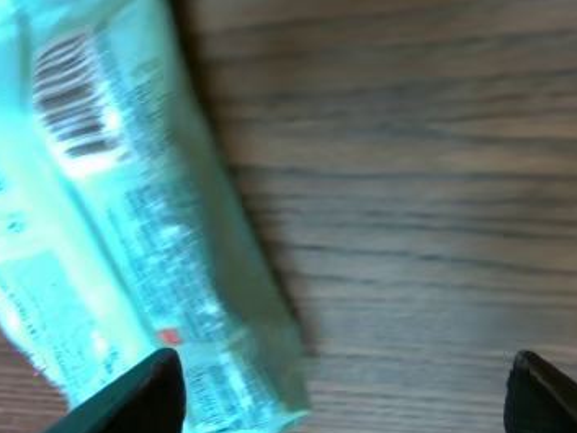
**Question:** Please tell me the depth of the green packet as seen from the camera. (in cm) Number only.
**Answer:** 10.9

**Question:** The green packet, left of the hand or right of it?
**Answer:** left

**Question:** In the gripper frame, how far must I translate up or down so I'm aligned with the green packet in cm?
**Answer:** 4.3 up

